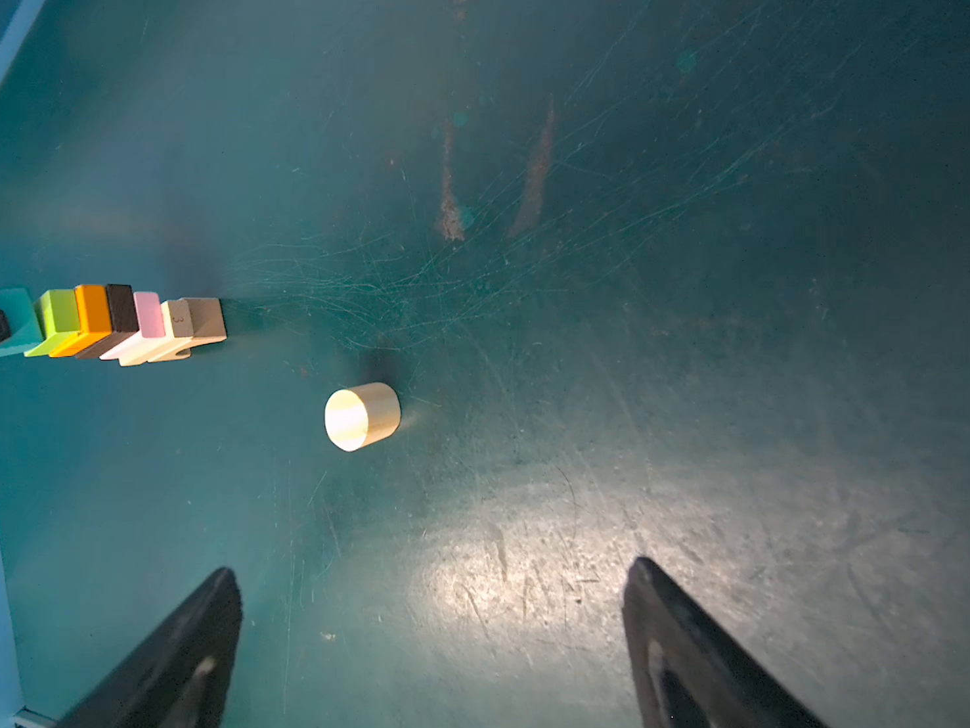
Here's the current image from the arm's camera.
Suppose a hand passes sideways just in front of the lens, blocking the teal cube @ (11, 300) earlier than the tan short cylinder @ (361, 410). From which side, right or left, did it enter?
left
Suppose the teal cube @ (11, 300) was the goal and the gripper had been traveling to the left as the camera sees it. Has it stopped short or overshot?
stopped short
